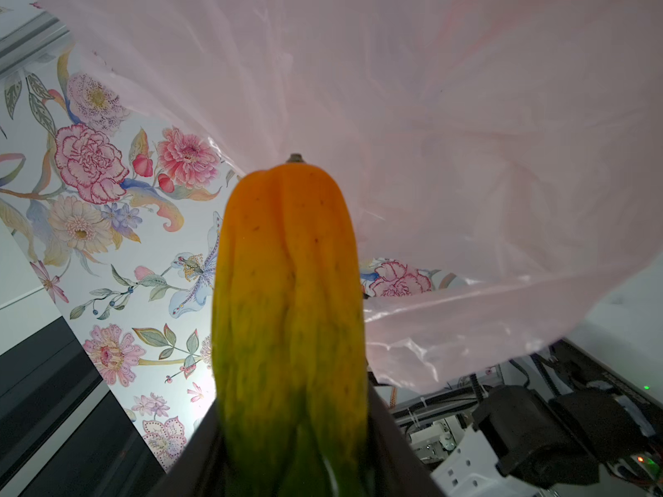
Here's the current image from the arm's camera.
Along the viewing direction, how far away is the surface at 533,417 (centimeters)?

Approximately 33.8 cm.

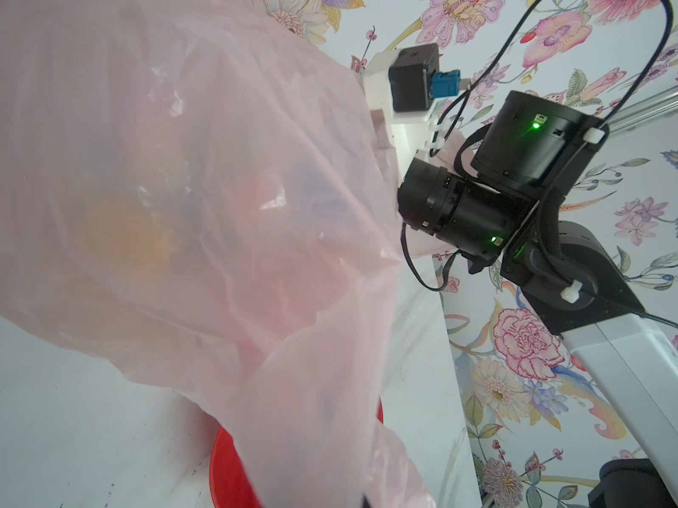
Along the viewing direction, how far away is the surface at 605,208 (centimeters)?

Approximately 70.0 cm.

